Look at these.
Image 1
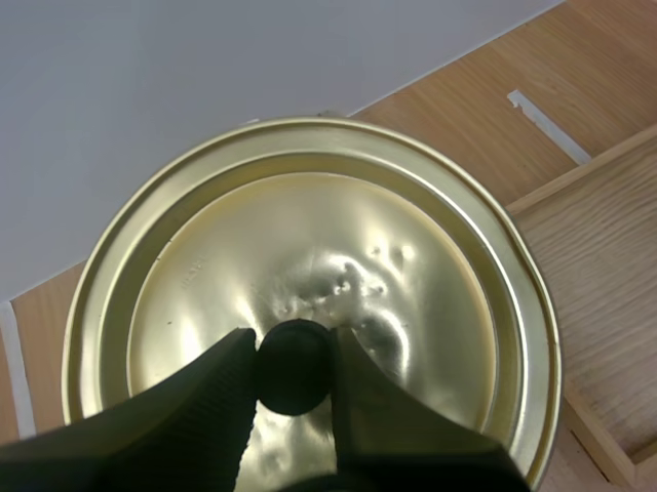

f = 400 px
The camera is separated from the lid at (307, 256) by 147 mm.
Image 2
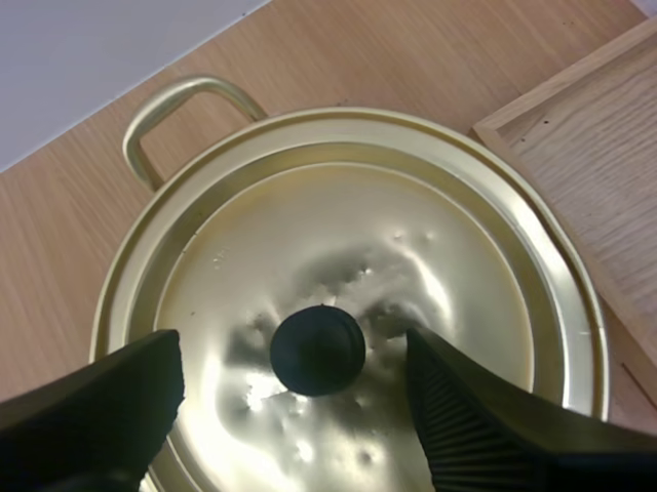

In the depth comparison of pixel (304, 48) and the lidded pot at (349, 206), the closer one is the lidded pot at (349, 206).
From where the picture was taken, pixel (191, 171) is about 151 mm away.
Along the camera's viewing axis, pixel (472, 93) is 222 mm out.
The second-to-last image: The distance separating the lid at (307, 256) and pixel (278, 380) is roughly 46 mm.
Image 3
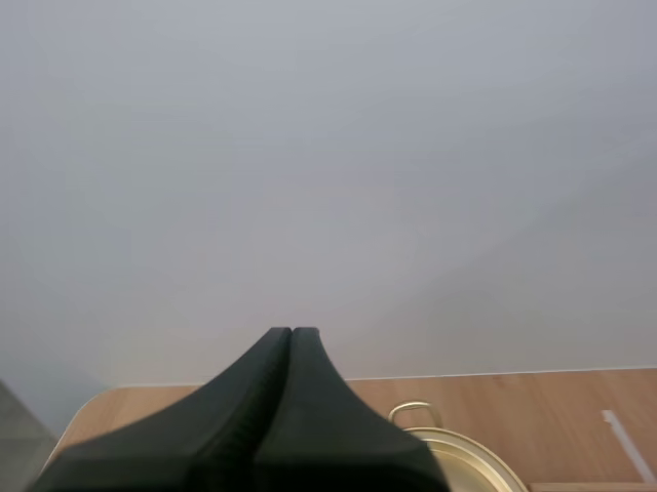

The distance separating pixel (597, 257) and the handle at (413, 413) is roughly 277 mm.
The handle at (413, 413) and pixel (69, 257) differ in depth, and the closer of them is pixel (69, 257).
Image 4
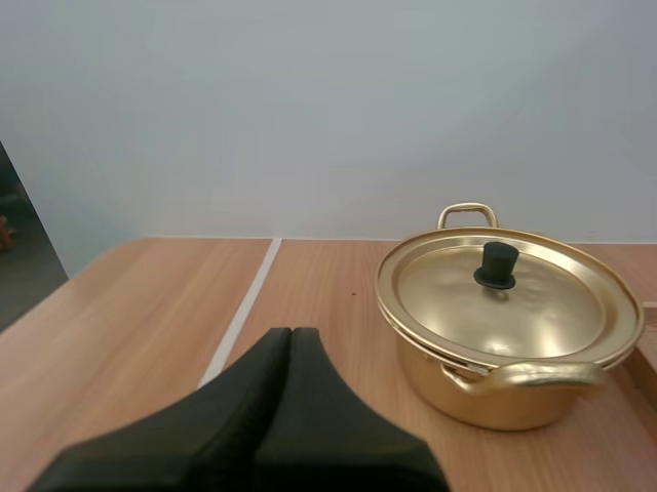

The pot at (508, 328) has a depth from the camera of 238 mm.
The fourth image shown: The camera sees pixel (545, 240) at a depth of 326 mm.
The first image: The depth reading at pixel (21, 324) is 314 mm.
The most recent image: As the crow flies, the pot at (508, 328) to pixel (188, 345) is 254 mm.
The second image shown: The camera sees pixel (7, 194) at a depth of 248 mm.
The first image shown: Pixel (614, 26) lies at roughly 343 mm from the camera.
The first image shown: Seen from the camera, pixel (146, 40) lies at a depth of 429 mm.
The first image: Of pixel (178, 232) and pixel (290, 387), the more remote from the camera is pixel (178, 232).
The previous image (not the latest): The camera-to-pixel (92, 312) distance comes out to 469 mm.
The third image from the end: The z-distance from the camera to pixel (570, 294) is 126 mm.
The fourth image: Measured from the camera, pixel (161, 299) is 403 mm away.
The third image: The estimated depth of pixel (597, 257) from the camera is 421 mm.
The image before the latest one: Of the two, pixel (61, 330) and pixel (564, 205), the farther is pixel (61, 330).
